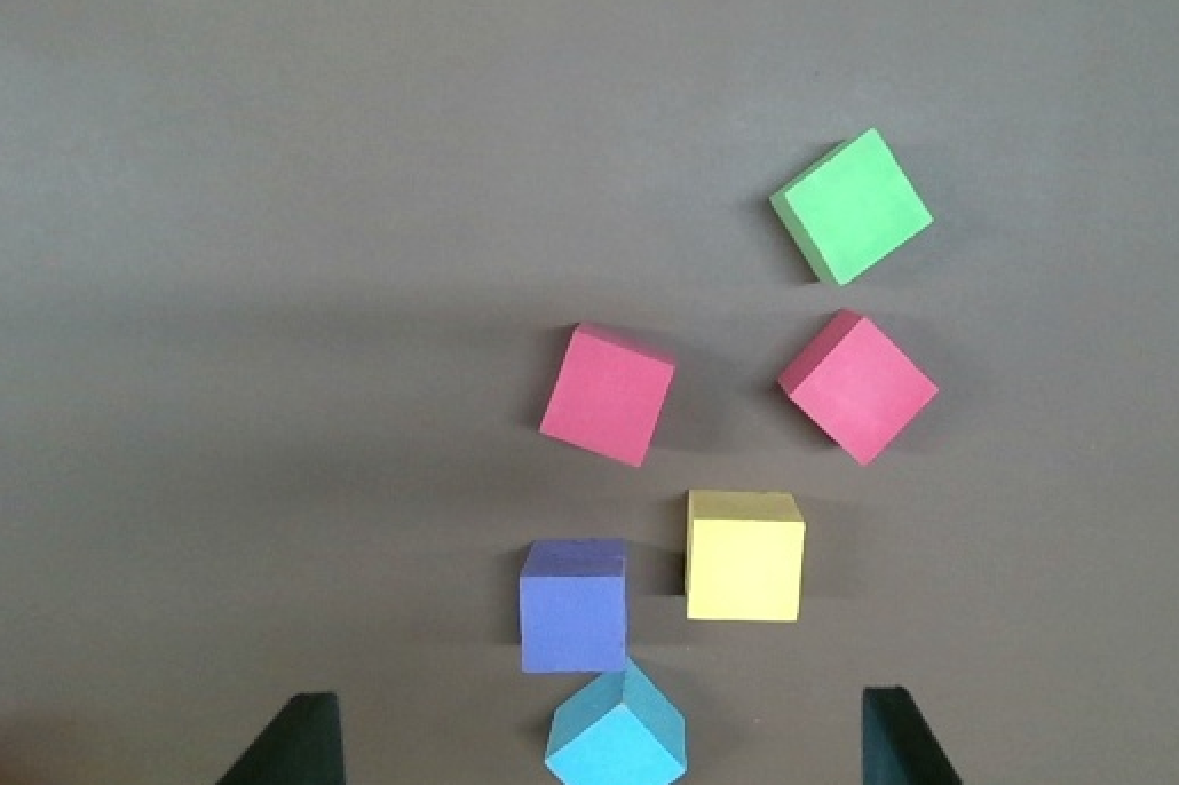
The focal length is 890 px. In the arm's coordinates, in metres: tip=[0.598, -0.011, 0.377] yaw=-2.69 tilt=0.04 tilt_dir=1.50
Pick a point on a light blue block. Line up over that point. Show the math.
Light blue block: pixel (616, 749)
Going straight down, the gripper lands at: (648, 400)
Gap right in the picture: about -0.022 m
Gap up in the picture: about -0.206 m
Picture right, in the arm's axes = (cos(yaw), sin(yaw)) = (cos(-2.69), sin(-2.69)) = (-0.900, -0.436)
Picture up, in the arm's axes = (-sin(yaw), cos(yaw)) = (0.436, -0.900)
Move = gap right * picture right + gap up * picture up = -0.022 * (-0.900, -0.436) + (-0.206) * (0.436, -0.900) = (-0.070, 0.195) m
New position = tip + move = (0.598, -0.011) + (-0.070, 0.195) = (0.528, 0.184) m
Distance to move = sqrt((-0.070)^2 + 0.195^2) = 0.207 m
Lined up before the move (within 0.02 m)? 0.207 >= 0.02, so no
